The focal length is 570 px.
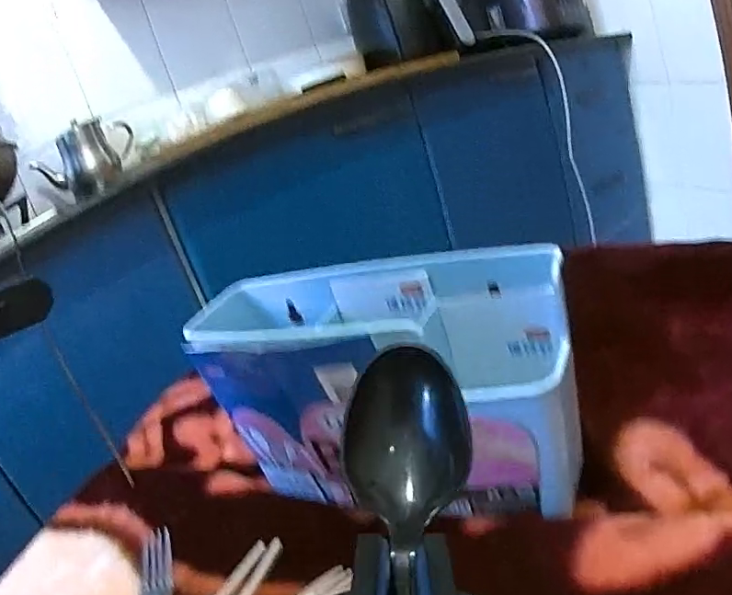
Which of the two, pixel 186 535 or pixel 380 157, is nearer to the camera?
pixel 186 535

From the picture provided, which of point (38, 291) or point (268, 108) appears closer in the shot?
point (38, 291)

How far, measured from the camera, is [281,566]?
261mm

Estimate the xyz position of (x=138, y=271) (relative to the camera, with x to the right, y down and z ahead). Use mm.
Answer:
(-313, -45, 738)

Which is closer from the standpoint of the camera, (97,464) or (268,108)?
(97,464)

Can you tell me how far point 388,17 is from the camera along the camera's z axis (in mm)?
1151

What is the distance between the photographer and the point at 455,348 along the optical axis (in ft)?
0.938

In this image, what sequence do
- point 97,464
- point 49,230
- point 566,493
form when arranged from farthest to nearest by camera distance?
point 97,464, point 49,230, point 566,493

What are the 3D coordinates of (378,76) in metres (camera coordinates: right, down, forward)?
(0.017, -0.373, 0.898)

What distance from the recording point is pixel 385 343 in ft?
0.717

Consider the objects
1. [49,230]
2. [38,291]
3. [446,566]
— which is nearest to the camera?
[446,566]

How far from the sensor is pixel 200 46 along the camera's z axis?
1219mm

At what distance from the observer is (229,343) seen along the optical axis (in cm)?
26.3

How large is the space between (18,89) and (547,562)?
1.280 meters

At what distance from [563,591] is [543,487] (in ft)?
0.174

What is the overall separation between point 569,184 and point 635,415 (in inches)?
42.28

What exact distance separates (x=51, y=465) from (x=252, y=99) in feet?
2.593

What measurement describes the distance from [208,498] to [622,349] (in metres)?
0.288

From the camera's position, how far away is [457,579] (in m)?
0.223

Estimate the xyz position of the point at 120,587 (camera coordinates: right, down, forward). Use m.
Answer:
(-0.150, 0.165, 0.281)

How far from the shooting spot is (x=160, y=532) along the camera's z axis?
0.318 meters

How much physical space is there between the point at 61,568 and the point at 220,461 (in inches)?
5.78

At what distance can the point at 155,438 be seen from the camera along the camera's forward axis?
453 millimetres
